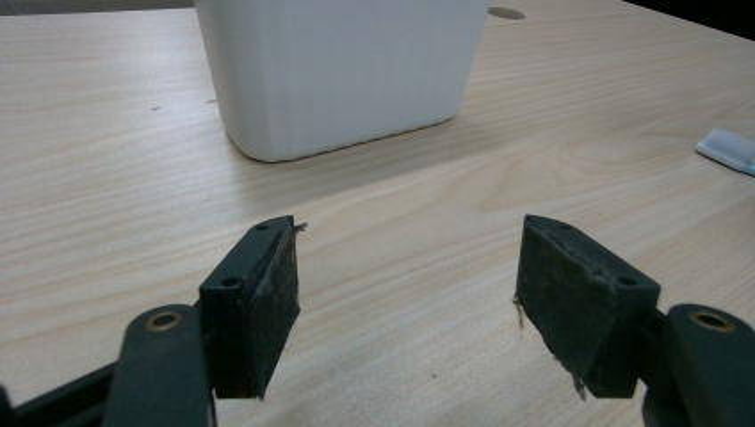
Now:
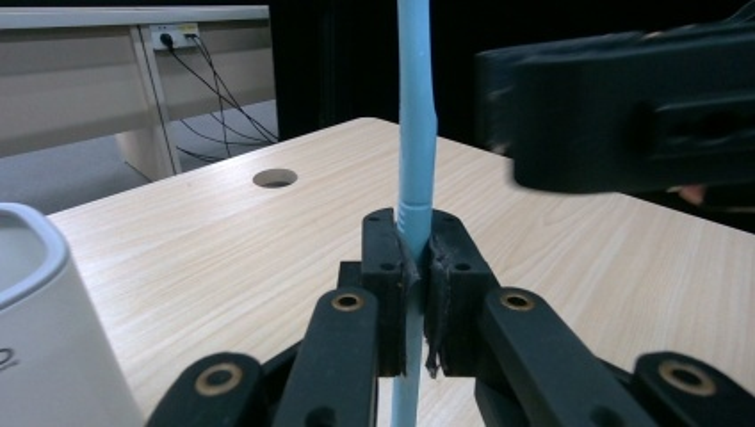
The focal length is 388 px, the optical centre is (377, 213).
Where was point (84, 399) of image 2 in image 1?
[476, 34]
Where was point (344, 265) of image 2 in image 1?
on the gripper
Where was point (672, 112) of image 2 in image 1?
moved
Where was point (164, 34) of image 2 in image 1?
out of view
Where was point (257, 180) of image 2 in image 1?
[489, 12]
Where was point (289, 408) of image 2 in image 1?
on the gripper
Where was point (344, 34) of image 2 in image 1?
out of view
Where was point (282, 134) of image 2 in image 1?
hidden
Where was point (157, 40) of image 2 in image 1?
out of view
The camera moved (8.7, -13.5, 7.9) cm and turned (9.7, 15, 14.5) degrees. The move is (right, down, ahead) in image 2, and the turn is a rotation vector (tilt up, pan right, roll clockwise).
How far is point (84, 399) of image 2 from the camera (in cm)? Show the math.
Match in image 1: (476, 34)
Lens distortion: small
With the camera's turn undone = (476, 34) rotated by (-9.7, -15, -14.5) degrees = (334, 106)
Shift in y = 106 - 399 = -293 px
Pixels from centre = 106 - 213 = -107 px
Depth = (focal length * move down - pixels from centre * move ahead) / shift = (388 * (-13.5) - (-107) * 7.9) / (-293) = (-5238 - (-845.3)) / (-293) = -4392.7 / (-293) = 15.0 cm
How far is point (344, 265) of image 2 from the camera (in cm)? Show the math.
Match in image 1: it moves with the camera, so can't triangulate
Depth by eye: about 9.3 cm
